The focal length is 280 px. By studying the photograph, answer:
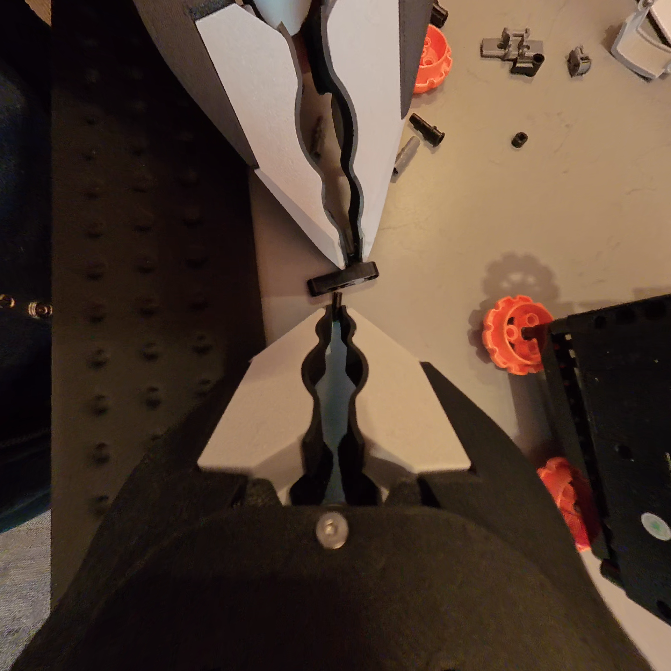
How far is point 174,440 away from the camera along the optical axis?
0.069m

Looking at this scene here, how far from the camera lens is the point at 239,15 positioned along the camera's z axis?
85mm

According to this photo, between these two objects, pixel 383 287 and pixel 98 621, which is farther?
pixel 383 287

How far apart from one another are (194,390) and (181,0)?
0.132m

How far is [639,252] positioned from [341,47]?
19.2 cm

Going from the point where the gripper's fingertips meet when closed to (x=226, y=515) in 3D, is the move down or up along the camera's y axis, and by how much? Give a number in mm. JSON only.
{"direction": "down", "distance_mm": 47}

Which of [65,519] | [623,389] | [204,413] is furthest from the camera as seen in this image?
[65,519]

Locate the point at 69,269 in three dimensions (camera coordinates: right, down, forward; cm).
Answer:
(-12.9, -3.2, 13.6)

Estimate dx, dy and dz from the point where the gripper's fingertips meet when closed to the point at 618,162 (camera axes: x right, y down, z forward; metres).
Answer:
(0.170, -0.090, 0.018)

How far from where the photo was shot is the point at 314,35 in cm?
9.8

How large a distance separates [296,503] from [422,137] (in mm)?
220

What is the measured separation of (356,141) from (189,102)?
107 mm

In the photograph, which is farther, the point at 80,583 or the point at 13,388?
the point at 13,388

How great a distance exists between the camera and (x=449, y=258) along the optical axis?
0.161 metres

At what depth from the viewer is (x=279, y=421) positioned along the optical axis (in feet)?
0.242

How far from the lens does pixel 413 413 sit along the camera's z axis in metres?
0.076

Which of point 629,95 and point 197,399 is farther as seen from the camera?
point 629,95

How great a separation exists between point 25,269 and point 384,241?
18.2cm

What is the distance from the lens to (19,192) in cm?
13.7

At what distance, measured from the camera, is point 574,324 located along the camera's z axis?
11.3 centimetres

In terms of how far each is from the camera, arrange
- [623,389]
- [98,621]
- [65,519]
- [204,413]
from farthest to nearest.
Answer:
[65,519] > [623,389] > [204,413] > [98,621]

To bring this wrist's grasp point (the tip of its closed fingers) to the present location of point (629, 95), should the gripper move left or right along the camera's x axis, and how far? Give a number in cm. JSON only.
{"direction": "right", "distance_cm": 18.4}

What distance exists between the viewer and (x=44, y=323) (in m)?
0.140

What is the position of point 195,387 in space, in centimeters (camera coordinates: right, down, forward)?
(-6.5, 2.4, 13.0)

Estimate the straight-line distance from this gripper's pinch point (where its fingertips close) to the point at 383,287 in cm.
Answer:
3.0

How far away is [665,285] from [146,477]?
10.00 inches

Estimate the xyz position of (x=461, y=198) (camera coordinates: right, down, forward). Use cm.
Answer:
(7.5, -8.1, 16.7)
